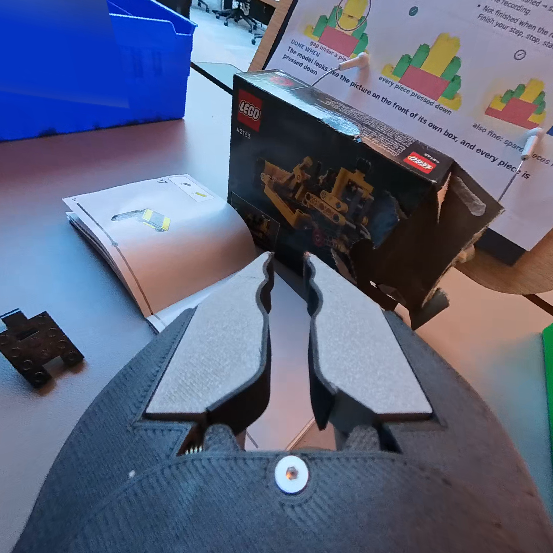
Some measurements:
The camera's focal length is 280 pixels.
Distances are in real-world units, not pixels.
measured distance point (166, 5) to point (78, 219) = 55.4 inches
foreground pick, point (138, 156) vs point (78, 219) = Point (78, 219)
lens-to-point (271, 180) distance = 8.1 inches
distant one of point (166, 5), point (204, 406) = Point (166, 5)
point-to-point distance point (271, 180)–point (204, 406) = 6.9 inches
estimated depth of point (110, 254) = 7.1 inches
